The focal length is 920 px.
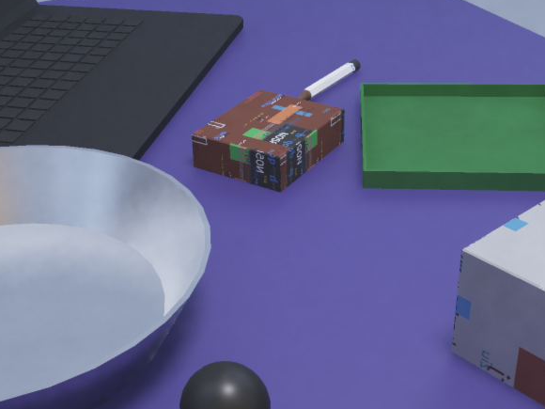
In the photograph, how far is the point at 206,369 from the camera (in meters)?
0.398

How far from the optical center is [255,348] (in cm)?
46.9

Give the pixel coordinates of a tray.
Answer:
(468, 137)

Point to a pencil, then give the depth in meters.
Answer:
[330,80], 0.746 meters

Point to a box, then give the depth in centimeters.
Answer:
(269, 139), 61.4 centimeters

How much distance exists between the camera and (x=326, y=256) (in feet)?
1.773

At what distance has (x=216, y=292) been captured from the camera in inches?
20.11

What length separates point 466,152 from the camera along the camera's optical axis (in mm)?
642

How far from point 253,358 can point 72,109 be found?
0.314 metres

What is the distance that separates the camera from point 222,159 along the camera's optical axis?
0.620 m

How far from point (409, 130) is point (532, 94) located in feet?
0.373

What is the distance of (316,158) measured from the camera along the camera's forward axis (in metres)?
0.636

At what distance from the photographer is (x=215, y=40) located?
81.8 cm

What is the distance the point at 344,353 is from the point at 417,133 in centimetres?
25.1

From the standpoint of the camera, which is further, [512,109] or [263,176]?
[512,109]

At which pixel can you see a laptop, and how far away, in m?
(2, 68), 0.773 m

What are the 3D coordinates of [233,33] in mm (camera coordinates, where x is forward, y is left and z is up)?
(844, 36, 157)

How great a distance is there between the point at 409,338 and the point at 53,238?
22.3cm

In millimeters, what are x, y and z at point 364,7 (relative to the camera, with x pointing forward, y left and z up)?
(922, -91, 195)

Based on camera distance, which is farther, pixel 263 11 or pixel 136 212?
pixel 263 11
